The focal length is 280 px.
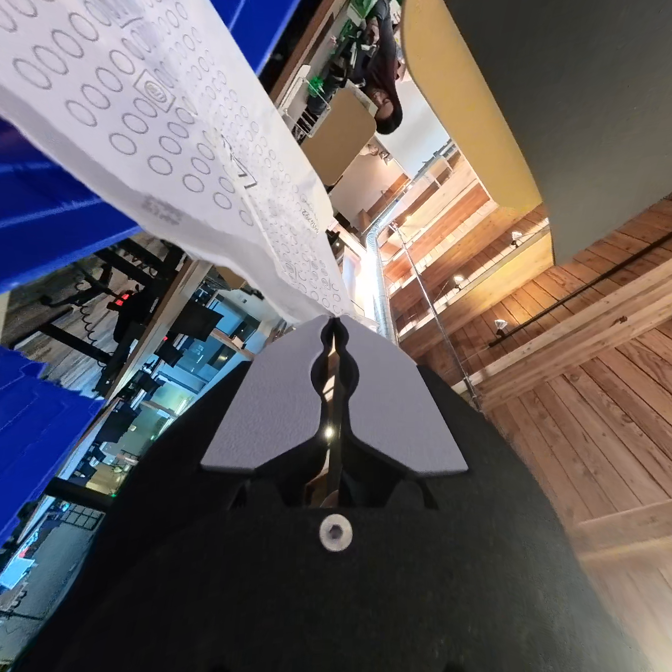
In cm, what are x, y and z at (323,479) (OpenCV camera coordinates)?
(-18.9, 212.0, 416.1)

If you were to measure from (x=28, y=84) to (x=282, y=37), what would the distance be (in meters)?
1.461

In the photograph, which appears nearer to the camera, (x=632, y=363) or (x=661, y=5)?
(x=661, y=5)

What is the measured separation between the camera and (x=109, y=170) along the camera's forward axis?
0.079 metres

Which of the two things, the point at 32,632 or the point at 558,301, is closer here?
the point at 558,301

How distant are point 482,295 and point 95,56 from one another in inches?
145.68

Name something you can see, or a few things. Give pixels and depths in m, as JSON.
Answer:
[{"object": "white paper parts bag", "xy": [174, 145], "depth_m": 0.097}]

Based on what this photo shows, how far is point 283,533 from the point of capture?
50mm

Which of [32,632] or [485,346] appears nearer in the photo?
[485,346]

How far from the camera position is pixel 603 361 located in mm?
2166

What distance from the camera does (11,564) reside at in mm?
4077

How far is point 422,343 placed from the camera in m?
3.784

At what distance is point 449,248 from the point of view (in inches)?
165.42

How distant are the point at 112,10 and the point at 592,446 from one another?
2.740 metres

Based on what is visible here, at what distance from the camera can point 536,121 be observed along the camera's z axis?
0.249 m

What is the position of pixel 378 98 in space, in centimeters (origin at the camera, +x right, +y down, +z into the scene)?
(23.5, -130.1, 154.2)

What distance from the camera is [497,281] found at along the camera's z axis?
3180 mm
